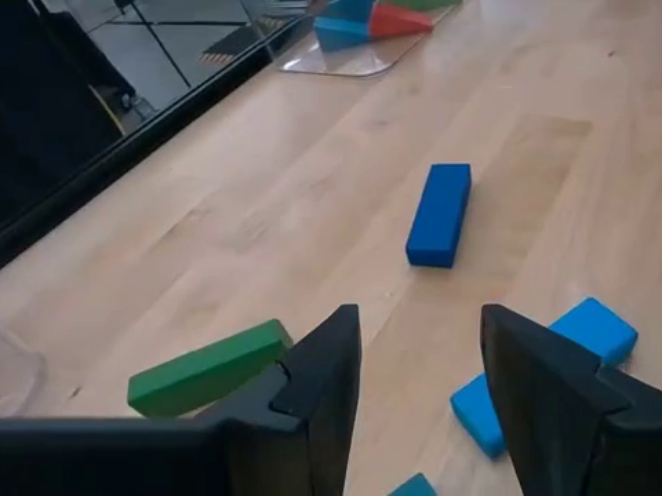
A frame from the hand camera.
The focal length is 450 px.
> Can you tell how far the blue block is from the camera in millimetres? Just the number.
179
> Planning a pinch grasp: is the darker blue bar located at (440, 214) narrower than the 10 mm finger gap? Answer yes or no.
No
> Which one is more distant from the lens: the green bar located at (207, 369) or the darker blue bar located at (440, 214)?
darker blue bar
